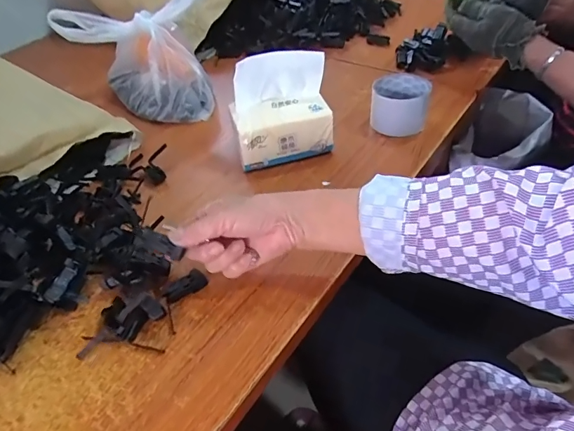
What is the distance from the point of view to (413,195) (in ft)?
1.175

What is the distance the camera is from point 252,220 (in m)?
0.388

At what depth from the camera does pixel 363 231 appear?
1.212 feet

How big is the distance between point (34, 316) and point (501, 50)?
724 mm

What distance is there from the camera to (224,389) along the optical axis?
1.196 feet

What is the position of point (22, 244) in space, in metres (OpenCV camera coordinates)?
(-0.270, 0.030, 0.419)

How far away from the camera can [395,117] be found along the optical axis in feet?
1.976

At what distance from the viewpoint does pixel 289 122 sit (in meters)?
0.546

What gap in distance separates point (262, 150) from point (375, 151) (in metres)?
0.160

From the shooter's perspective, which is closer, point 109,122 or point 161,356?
point 161,356

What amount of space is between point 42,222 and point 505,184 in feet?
1.519

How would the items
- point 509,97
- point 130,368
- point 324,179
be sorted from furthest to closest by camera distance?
point 509,97 > point 324,179 > point 130,368

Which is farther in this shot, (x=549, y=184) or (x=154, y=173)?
(x=154, y=173)

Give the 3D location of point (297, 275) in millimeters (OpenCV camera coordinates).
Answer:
(11, 66, 448)

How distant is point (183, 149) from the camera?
0.633 metres

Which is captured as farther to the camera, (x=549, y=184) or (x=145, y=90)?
(x=145, y=90)

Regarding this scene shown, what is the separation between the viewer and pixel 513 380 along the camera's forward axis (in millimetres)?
439

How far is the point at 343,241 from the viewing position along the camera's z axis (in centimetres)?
38.7

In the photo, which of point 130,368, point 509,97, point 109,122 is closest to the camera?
point 130,368

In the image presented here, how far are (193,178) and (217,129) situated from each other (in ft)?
0.396

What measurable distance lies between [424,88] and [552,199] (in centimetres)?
34.9

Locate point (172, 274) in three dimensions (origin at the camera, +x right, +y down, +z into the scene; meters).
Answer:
(-0.129, 0.066, 0.460)

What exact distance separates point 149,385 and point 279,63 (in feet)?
1.346
